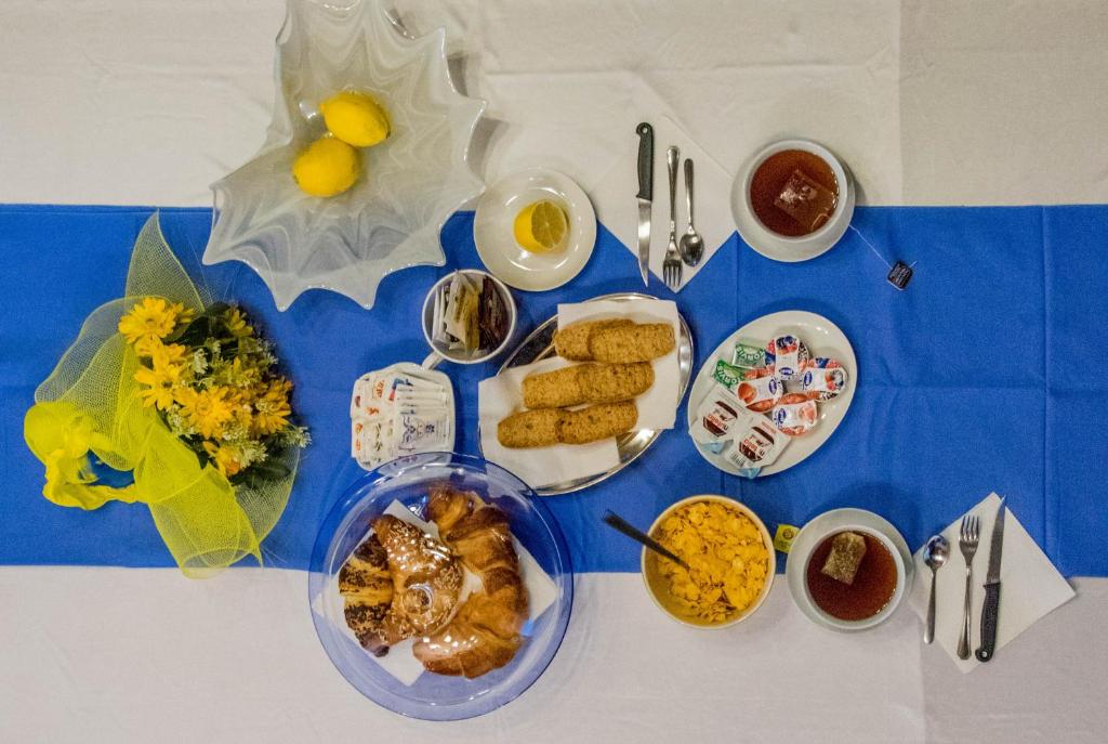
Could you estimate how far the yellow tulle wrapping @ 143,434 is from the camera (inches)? 59.5
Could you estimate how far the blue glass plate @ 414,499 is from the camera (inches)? 61.5
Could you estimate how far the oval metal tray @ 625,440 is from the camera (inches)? 60.7
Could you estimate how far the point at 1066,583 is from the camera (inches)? 58.9
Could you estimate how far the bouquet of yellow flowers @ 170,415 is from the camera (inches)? 59.0
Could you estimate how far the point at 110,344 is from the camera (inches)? 60.2
